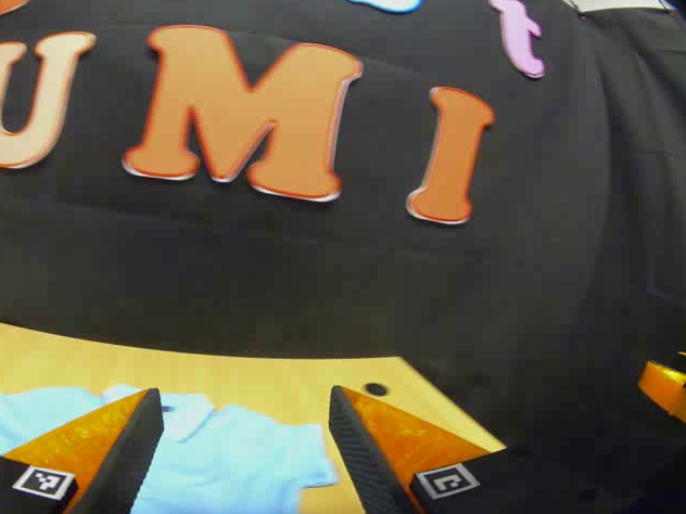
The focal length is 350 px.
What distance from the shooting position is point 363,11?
48.1 centimetres

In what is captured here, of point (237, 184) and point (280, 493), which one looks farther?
point (237, 184)

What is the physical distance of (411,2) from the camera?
1.607 ft

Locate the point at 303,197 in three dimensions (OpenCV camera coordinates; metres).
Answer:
(-0.064, -0.113, 0.573)

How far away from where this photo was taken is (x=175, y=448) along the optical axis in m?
0.38

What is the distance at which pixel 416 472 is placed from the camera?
0.09m

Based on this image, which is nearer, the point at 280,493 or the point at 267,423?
the point at 280,493

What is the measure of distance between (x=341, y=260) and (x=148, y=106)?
18.11 inches

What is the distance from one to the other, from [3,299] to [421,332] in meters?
0.92

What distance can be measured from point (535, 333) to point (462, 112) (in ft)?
1.97

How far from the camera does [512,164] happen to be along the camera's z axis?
1.970ft

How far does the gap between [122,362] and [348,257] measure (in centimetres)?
49.7

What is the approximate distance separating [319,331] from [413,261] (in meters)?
0.23

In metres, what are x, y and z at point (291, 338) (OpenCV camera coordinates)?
(-0.096, 0.184, 0.664)

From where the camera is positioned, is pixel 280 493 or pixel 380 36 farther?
pixel 380 36

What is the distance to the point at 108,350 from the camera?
1.861 feet

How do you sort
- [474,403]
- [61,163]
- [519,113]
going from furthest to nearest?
[474,403] → [519,113] → [61,163]

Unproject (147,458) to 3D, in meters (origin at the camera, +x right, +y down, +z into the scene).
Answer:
(-0.072, 0.096, 0.103)

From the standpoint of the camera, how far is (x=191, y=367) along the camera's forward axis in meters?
0.61

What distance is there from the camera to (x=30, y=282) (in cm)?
49.0

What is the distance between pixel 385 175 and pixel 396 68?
221 mm

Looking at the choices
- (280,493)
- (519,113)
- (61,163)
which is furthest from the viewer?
(519,113)

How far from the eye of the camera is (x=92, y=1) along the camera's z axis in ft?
1.19
